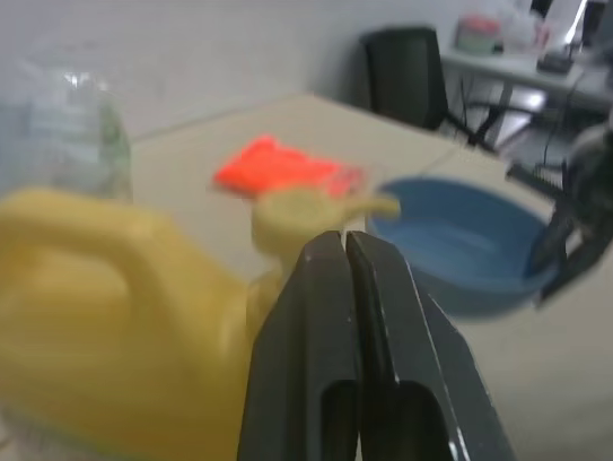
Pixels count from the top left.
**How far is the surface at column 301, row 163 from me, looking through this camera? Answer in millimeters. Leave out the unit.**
658

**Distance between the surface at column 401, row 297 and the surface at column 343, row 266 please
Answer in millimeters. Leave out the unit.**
11

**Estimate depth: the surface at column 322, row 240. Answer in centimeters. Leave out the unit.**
8.1

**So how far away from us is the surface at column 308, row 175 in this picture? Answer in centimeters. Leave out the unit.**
62.7

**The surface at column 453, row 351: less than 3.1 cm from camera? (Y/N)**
N

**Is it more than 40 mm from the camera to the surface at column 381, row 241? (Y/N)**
Y

